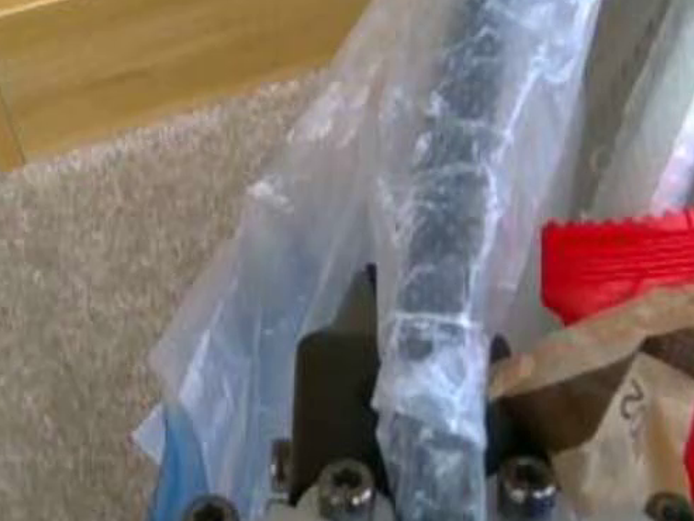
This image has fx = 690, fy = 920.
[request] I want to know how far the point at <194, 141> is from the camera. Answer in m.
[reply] 0.40 meters
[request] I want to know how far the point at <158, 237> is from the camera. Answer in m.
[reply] 0.37 meters
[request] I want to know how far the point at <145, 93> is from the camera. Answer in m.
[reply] 0.37 meters
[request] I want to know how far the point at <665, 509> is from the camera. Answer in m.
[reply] 0.09 meters
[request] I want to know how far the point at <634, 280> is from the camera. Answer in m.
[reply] 0.11 meters
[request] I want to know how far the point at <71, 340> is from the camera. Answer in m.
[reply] 0.35 meters
